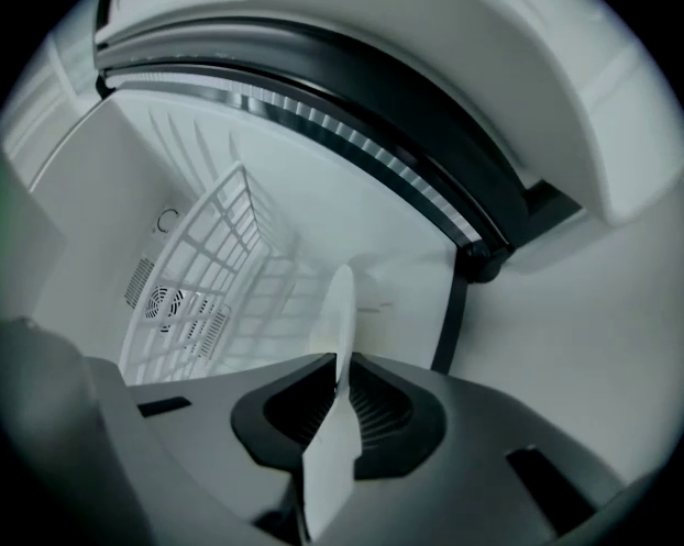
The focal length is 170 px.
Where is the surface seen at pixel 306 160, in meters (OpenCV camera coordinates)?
(-0.023, -0.071, 0.092)

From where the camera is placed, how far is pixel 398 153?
0.070 meters

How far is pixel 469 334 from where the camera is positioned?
11.2 centimetres

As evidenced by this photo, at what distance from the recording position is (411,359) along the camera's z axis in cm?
9.3

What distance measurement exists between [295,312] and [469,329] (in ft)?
0.773

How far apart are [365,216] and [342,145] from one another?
52 mm

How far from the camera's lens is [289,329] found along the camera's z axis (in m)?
0.255

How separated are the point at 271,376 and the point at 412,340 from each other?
8.7cm

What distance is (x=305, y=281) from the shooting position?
276 millimetres

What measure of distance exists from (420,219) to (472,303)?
9.0 centimetres

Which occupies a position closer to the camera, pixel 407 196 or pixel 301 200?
pixel 407 196

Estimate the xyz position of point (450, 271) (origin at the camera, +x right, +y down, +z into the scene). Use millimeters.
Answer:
(76, -1, 104)

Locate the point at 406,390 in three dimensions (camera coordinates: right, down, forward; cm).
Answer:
(2.7, 4.9, 5.8)

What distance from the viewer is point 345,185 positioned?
0.100 m

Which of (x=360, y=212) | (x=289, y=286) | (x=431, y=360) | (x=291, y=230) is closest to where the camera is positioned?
(x=431, y=360)

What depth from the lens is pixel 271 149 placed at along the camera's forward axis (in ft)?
0.299

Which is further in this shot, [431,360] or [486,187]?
[431,360]

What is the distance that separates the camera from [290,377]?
0.230ft

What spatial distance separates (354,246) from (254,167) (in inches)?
4.42

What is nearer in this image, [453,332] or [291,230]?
[453,332]

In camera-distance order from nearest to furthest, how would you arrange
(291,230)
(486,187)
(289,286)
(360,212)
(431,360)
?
(486,187), (431,360), (360,212), (291,230), (289,286)

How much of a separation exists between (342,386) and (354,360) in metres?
0.026

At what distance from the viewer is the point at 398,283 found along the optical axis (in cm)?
13.8
